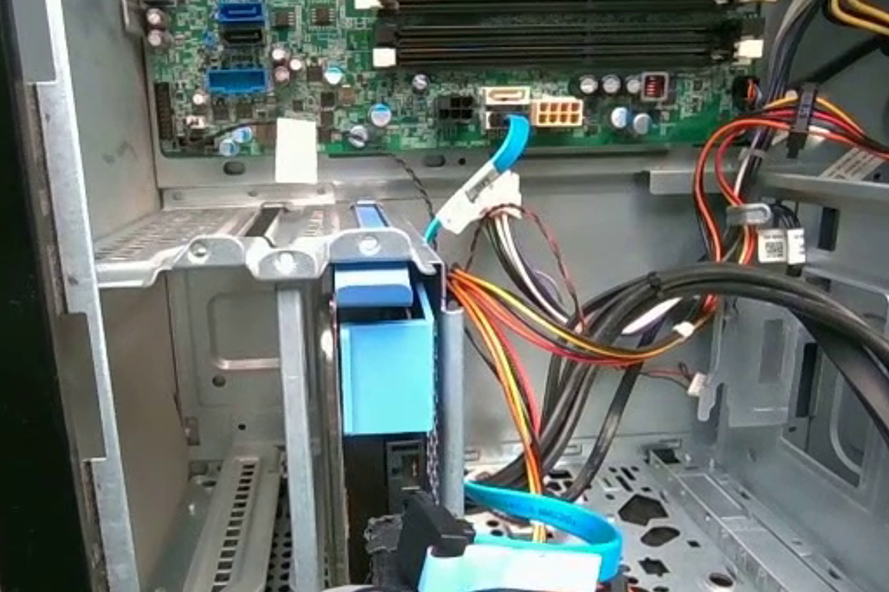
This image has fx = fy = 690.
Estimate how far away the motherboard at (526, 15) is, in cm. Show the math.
Actual span ≈ 24.3 cm
Endpoints: (143, 15), (760, 15)
Span in pixels = 760 − 143 = 617 px
Distance from the camera = focal length × actual span / span in pixels = 690 × 24.3 / 617 = 27.2 cm
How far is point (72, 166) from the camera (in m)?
0.13
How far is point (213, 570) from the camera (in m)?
0.24
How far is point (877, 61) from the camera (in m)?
0.30
